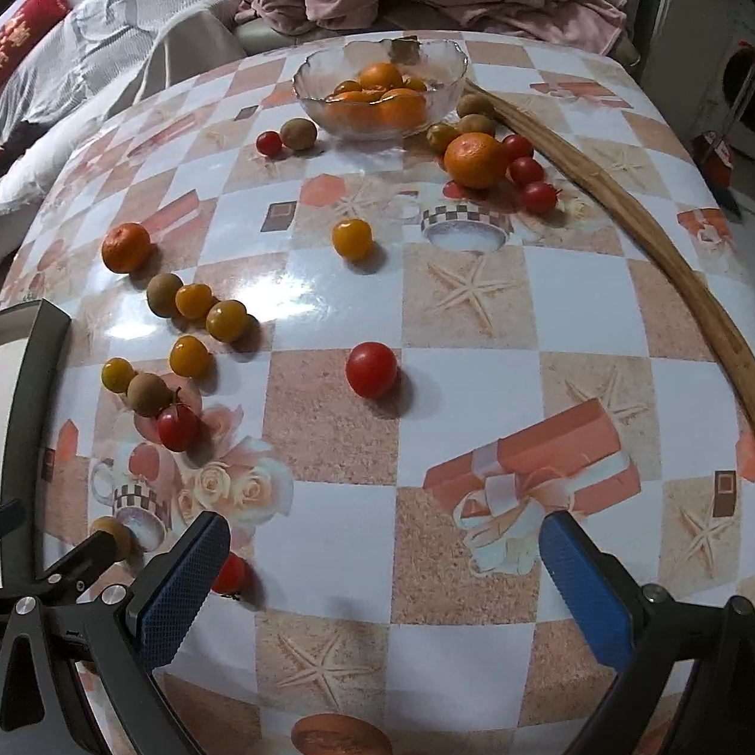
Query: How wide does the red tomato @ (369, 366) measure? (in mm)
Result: 22
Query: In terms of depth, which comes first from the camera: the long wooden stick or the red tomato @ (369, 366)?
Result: red tomato
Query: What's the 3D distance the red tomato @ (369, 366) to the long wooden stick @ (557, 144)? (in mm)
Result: 204
